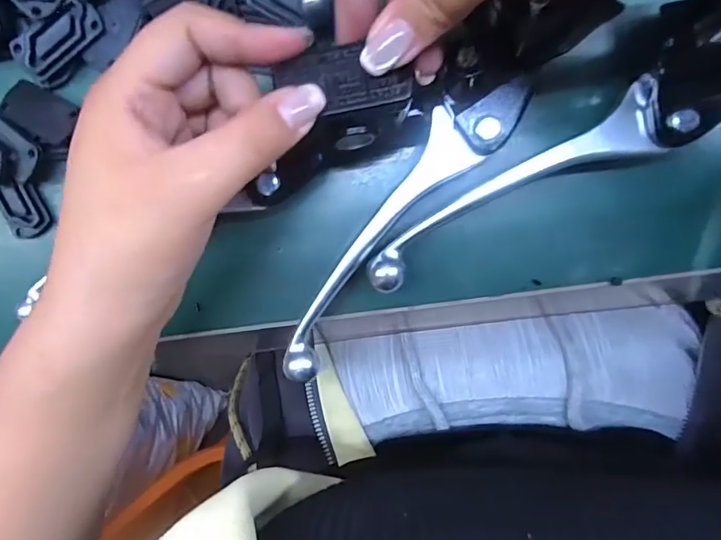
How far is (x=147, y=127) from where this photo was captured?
0.17 m

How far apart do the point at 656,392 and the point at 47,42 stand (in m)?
0.37

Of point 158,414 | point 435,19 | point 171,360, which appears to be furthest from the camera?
point 171,360

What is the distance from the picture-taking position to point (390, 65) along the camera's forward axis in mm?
173

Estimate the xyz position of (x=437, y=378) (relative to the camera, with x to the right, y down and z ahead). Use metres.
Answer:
(0.041, 0.060, 0.280)

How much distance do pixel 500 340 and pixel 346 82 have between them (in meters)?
0.17

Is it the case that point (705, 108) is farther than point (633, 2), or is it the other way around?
point (633, 2)

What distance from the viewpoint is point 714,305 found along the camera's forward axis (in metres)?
0.30

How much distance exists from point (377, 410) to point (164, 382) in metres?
0.82

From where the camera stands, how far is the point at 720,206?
10.42 inches

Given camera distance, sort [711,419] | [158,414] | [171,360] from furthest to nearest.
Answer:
[171,360] → [158,414] → [711,419]

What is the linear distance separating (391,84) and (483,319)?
16.7cm

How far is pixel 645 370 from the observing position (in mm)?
287

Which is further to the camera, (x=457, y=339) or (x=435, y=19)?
(x=457, y=339)

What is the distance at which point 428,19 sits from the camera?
0.537ft

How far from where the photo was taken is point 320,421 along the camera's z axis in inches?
11.89

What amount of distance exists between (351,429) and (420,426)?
43 millimetres

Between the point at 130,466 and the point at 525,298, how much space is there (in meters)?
0.76

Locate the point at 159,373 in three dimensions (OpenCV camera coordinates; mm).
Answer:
(-424, 218, 1000)

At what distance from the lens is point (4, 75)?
0.26 meters

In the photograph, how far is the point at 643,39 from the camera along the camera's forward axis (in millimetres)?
248

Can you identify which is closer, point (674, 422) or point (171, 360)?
point (674, 422)

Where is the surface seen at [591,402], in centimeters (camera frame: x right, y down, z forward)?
(11.6, 6.8, 26.5)
